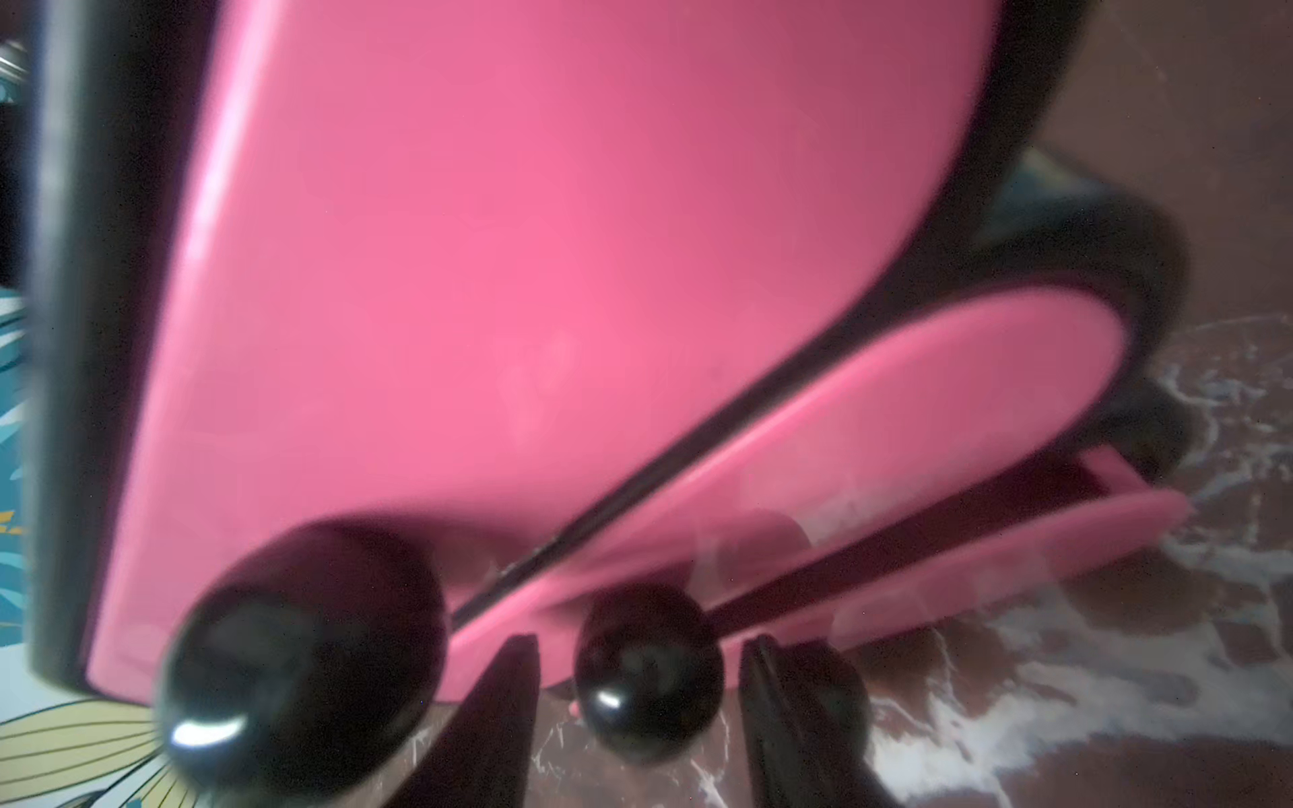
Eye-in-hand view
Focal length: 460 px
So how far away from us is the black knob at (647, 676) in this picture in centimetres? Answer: 8.4 cm.
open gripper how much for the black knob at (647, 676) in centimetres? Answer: 2.9 cm.
